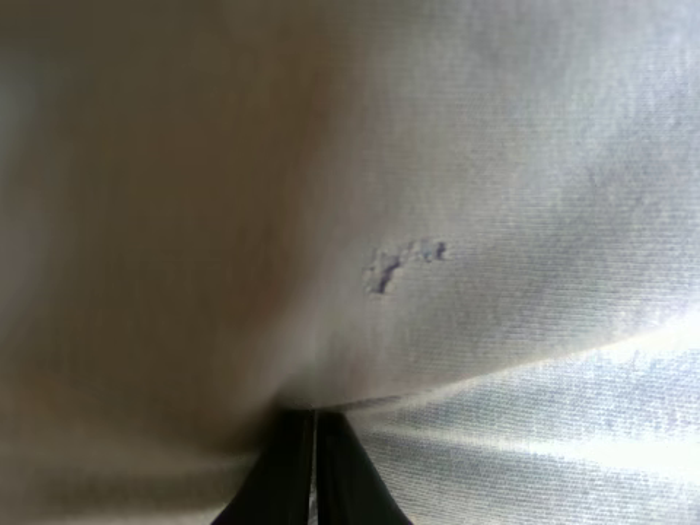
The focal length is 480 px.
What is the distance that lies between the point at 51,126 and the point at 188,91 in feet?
0.079

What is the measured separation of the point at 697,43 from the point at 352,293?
0.073 metres

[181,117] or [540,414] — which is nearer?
[181,117]

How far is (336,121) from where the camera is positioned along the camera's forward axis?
8.1cm

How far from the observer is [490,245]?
9.2cm

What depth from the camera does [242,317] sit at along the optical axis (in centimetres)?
8.8

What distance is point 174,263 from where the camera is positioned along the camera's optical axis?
0.084 meters

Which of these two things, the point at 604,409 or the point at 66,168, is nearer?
the point at 66,168

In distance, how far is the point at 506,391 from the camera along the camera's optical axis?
100 mm

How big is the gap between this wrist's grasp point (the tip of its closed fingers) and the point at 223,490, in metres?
0.023

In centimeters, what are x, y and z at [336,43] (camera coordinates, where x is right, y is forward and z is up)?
(-0.2, 7.7, 3.6)

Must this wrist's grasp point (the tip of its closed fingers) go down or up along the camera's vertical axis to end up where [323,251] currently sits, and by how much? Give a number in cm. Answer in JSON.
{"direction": "up", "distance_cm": 3.6}

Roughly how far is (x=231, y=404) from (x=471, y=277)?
53 millimetres

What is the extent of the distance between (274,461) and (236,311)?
0.029 m

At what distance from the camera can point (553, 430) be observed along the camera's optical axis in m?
0.103

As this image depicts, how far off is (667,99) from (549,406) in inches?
2.46

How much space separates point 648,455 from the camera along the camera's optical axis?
0.107 m

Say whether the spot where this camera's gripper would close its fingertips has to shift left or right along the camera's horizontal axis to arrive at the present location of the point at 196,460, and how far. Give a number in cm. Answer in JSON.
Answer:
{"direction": "left", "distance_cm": 2.4}

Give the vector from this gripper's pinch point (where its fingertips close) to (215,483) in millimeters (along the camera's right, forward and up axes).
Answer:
(-20, 1, -12)

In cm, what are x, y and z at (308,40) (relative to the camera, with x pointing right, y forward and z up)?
(-0.7, 7.7, 3.6)

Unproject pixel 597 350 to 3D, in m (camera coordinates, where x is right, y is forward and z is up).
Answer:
(0.050, 0.100, -0.018)

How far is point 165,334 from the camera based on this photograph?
0.087 meters

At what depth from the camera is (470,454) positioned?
101mm

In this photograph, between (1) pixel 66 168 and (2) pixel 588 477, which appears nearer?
(1) pixel 66 168
